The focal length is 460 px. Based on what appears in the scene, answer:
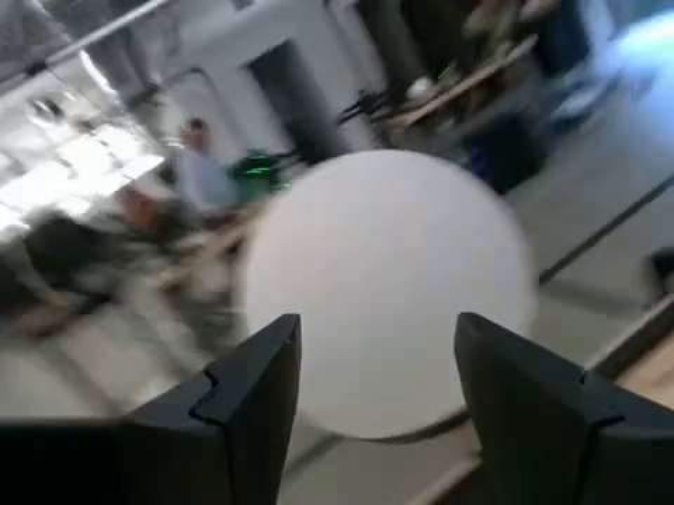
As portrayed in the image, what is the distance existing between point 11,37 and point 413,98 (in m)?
3.003

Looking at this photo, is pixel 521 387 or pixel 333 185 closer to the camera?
pixel 521 387

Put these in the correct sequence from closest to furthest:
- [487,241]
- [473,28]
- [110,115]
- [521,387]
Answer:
[521,387] → [487,241] → [473,28] → [110,115]

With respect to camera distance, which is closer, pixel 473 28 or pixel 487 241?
pixel 487 241

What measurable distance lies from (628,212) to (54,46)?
415.0 cm

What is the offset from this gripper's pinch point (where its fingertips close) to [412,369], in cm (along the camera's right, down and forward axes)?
(3.2, 4.7, 15.0)

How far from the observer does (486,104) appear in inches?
134.10

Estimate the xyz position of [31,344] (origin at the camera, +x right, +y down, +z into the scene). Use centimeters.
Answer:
(-176.0, 53.0, 260.5)

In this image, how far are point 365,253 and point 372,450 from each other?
72.55 inches

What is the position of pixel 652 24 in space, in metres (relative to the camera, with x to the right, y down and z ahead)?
(2.686, -1.944, 3.830)

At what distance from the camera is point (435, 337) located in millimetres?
261

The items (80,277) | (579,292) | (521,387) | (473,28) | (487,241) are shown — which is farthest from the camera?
(473,28)

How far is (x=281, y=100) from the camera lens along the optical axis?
3867 mm

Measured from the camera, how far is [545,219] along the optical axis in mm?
2912

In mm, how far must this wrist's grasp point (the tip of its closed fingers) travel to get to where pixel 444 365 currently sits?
164

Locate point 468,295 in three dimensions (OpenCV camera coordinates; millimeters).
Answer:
(78, 25, 270)

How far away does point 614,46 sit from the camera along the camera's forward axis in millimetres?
3860

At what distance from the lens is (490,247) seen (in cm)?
28.0

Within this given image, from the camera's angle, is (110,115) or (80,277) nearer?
(80,277)

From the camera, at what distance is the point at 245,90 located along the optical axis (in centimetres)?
396.9

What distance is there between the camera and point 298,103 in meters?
3.897

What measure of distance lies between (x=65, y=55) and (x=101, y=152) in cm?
77.0

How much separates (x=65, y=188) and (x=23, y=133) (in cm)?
50.3

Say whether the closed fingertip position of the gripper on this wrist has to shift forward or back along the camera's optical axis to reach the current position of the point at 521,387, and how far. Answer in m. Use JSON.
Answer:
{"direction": "back", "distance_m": 0.035}

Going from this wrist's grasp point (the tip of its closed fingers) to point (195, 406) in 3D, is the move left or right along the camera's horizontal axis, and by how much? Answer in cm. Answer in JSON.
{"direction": "left", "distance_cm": 3.1}

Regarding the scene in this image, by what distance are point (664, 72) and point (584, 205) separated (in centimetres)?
201.7

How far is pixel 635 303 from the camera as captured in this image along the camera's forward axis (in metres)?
1.936
